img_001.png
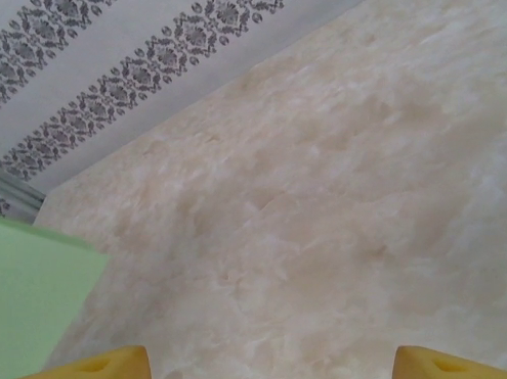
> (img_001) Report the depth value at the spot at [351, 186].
34.1 centimetres
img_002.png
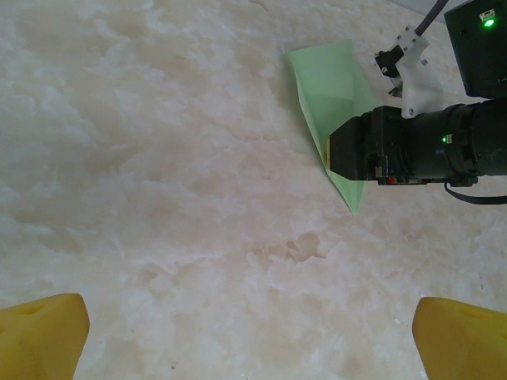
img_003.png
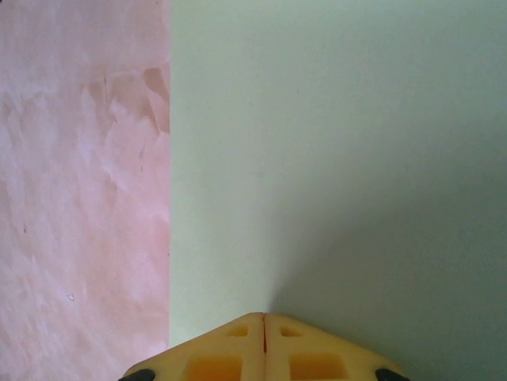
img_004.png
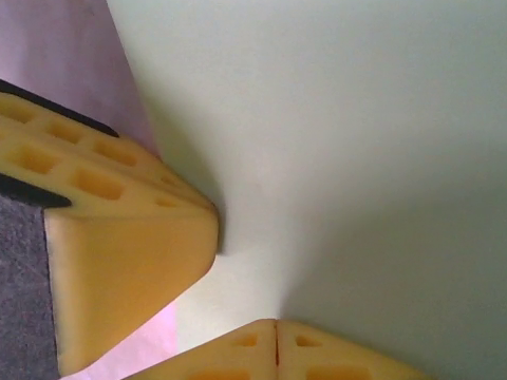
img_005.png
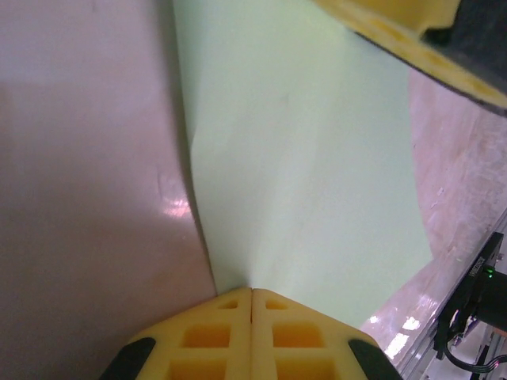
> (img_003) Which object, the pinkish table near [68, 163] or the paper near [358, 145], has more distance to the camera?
the pinkish table
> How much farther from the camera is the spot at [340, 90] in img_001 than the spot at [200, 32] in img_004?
33.3 centimetres
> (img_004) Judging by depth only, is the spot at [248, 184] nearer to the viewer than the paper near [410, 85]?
no
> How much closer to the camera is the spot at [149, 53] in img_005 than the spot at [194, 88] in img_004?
3.9 centimetres
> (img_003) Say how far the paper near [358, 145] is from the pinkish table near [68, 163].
13.5 centimetres
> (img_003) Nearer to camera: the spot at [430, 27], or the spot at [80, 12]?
the spot at [430, 27]
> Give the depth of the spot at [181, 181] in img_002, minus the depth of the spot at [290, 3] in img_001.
-25.2 centimetres
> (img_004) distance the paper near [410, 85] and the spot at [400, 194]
1.7 centimetres
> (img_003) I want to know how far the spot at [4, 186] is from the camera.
21.3 centimetres
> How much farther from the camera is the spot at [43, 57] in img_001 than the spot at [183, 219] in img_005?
57.4 centimetres
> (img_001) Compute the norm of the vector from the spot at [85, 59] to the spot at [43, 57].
6.7 centimetres
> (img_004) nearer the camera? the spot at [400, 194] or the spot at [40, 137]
the spot at [400, 194]
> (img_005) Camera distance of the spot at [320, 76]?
8.4 centimetres
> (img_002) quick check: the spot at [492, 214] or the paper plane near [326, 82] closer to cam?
the paper plane near [326, 82]
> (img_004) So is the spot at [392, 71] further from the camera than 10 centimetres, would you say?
no
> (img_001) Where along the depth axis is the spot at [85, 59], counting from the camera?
64.0 centimetres
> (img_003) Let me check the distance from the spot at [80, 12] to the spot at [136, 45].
4.0 centimetres
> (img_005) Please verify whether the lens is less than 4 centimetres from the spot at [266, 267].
no
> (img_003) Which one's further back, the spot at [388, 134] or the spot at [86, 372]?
the spot at [86, 372]
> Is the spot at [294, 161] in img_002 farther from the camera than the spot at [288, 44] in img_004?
yes
